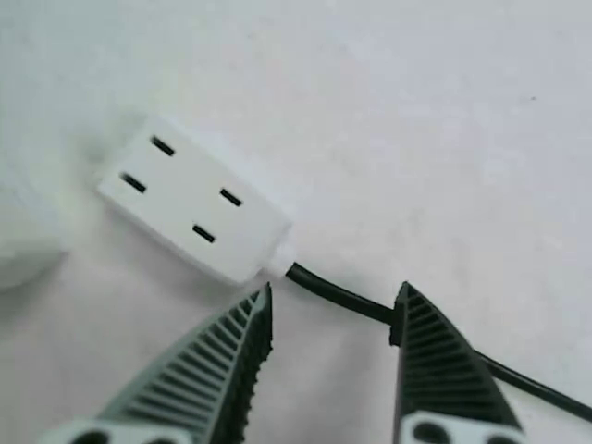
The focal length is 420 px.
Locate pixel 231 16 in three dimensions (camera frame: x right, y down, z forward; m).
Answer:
(-0.021, -0.068, 0.139)

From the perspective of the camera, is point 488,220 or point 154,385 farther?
point 488,220

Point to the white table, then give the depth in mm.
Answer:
(416, 110), 143 mm

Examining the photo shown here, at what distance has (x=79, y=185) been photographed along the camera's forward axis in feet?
0.433

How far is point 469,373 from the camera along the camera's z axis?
8.9cm

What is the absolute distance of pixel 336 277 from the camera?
5.42 inches

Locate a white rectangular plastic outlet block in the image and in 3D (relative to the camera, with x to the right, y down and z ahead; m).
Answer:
(190, 198), at (-0.029, -0.006, 0.115)

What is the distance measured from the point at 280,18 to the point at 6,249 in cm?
10.6

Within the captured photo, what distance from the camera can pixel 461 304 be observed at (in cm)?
14.1

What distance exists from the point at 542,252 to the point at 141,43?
0.151 m

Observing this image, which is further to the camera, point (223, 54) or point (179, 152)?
point (223, 54)

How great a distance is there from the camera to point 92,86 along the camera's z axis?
13.4 cm

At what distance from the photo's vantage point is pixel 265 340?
11.8 cm

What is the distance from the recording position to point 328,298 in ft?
0.442

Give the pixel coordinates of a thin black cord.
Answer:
[523, 382]

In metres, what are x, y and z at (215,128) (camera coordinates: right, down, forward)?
(-0.027, -0.031, 0.137)

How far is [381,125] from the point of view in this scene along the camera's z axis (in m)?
0.141

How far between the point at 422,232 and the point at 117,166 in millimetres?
97

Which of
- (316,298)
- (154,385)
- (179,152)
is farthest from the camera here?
(316,298)

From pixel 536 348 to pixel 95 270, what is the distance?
14.8 centimetres
